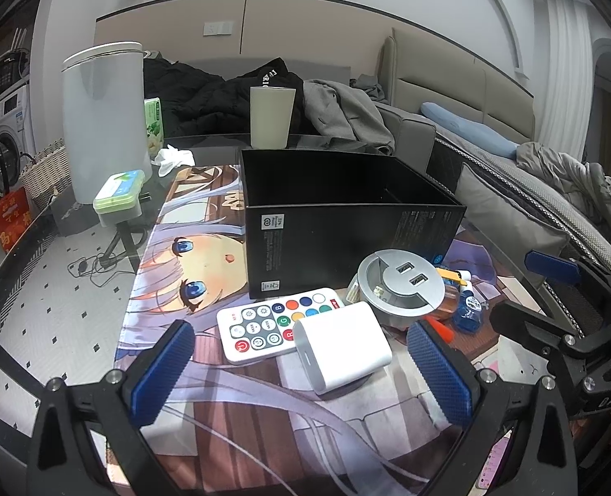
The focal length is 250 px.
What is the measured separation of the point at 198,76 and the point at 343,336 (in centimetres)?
126.0

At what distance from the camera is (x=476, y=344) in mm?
157

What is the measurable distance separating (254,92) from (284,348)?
0.420 meters

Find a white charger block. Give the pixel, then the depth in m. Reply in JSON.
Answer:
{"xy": [341, 353], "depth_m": 0.119}

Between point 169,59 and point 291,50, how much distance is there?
73.6 centimetres

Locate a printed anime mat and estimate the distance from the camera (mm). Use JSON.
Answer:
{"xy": [204, 262], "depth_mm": 201}

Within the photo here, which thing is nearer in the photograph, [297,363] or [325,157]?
[297,363]

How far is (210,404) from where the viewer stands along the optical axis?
0.111 meters

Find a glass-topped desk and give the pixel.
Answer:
(35,299)

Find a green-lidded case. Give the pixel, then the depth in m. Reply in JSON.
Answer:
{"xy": [120, 192], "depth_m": 0.213}

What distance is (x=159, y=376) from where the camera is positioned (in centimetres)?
7.0

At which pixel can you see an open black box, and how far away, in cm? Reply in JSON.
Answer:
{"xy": [345, 229], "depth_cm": 16.2}

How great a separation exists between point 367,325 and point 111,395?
123 millimetres

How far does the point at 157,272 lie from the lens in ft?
0.600

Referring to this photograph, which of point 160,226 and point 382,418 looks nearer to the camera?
point 382,418

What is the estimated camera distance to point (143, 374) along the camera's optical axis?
0.208 ft

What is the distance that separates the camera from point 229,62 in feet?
3.591

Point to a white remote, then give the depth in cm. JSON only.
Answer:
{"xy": [262, 328], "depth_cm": 15.1}

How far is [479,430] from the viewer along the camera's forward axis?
0.040 m

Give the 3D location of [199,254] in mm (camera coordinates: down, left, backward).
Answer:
(6, 92, -207)

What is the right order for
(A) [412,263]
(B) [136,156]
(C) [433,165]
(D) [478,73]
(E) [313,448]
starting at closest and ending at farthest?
(E) [313,448] → (A) [412,263] → (B) [136,156] → (C) [433,165] → (D) [478,73]

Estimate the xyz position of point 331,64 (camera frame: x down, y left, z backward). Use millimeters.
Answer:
(-1063, -158, -1189)

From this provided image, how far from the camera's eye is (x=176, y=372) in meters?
0.084
